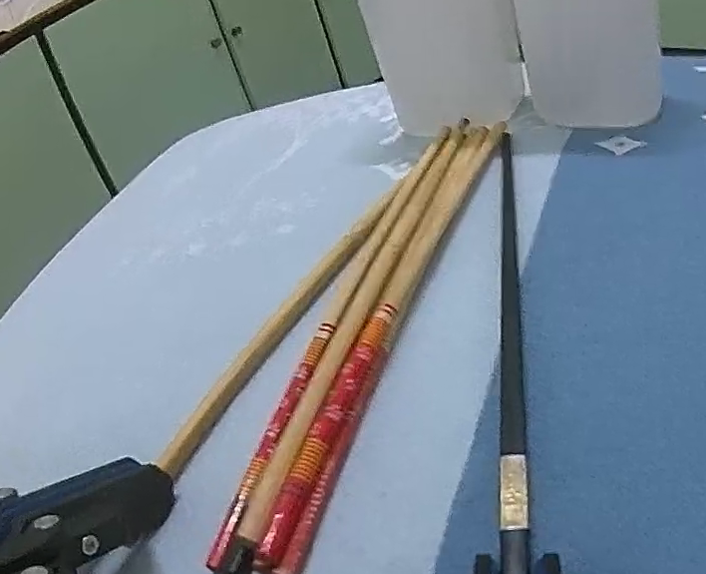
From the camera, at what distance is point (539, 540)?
0.12 metres

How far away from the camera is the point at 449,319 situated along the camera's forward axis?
192mm

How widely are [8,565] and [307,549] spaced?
0.247ft

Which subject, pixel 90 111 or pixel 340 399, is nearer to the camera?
pixel 340 399

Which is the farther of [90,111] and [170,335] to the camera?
[90,111]

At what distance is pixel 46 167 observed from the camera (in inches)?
52.71

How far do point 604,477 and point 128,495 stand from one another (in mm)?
129

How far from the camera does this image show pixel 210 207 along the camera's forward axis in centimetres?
35.5

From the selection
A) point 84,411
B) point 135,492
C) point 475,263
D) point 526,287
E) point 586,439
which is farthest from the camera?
point 84,411

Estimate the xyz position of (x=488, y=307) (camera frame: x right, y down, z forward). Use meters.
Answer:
(0.043, 0.006, 0.190)

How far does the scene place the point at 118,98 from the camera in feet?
4.77

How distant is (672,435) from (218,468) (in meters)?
0.13

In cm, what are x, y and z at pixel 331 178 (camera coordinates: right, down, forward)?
(-1.3, -5.7, 31.9)

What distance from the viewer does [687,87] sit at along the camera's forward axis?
293mm

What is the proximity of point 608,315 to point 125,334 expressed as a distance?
208 millimetres

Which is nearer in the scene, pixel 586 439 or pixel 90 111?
pixel 586 439

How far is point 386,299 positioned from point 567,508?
0.10 m

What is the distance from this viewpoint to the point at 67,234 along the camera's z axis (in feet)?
4.63

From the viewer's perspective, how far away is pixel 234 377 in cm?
20.4

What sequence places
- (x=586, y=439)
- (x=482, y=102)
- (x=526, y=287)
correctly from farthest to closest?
(x=482, y=102) > (x=526, y=287) > (x=586, y=439)

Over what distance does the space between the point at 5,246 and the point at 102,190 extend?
290mm

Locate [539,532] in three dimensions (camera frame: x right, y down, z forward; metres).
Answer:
(0.040, 0.054, 0.122)

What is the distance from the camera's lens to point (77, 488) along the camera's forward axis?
15.3 centimetres
